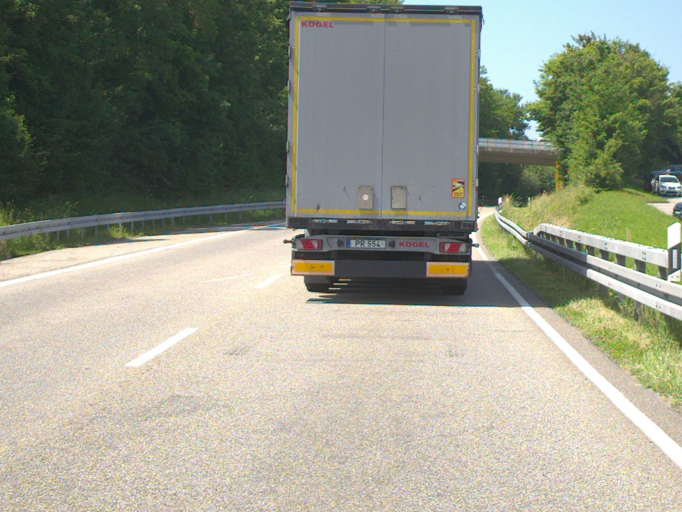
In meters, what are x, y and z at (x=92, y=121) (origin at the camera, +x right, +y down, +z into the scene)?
(-8.62, -4.64, 61.23)

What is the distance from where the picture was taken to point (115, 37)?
62.9m

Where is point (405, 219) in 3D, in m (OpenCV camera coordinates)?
(0.83, -0.48, 22.79)

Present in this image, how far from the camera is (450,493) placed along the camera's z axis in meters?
9.30

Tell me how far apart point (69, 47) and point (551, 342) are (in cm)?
4267

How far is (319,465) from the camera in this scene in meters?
10.3

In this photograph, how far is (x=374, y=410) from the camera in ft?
42.2

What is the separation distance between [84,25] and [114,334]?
144 ft

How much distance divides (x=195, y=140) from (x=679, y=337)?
61.3 metres

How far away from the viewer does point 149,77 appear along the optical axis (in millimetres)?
70782

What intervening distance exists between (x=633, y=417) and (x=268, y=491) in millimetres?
4126

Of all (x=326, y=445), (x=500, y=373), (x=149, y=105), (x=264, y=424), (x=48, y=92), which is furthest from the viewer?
(x=149, y=105)

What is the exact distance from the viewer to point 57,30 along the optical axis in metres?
58.2

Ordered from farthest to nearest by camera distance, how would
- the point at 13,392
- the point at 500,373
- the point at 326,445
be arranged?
the point at 500,373 > the point at 13,392 > the point at 326,445

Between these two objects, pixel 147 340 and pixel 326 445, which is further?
pixel 147 340

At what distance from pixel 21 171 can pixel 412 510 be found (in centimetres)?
4805

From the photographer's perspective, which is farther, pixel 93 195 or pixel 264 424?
pixel 93 195

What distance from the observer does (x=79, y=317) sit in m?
21.7

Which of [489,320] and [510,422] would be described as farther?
[489,320]

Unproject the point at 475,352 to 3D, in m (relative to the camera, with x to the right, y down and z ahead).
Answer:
(1.36, 0.97, 17.70)

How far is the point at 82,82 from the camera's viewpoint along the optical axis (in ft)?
199

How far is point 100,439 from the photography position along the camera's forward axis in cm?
1112

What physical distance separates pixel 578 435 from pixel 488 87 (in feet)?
37.9
